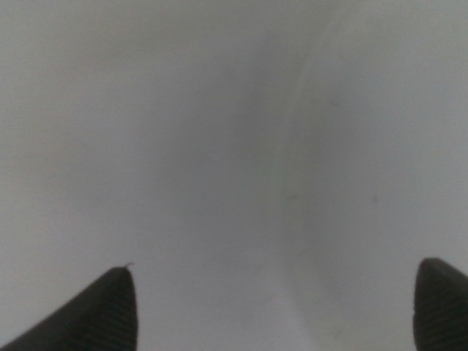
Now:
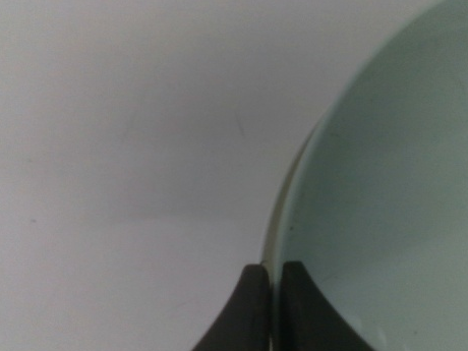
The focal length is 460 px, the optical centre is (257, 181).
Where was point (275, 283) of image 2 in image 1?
on the gripper
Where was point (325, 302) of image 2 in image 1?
on the gripper
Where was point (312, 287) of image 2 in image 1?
on the gripper
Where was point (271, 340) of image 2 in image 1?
on the gripper
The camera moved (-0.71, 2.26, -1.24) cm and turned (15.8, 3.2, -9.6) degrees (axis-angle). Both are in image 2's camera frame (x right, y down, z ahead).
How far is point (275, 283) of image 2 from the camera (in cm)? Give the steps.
In image 1: it moves with the camera, so can't triangulate
Depth by eye ≈ 13.0 cm
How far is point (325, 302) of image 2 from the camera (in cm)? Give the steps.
In image 1: it moves with the camera, so can't triangulate
Depth by eye ≈ 9.5 cm
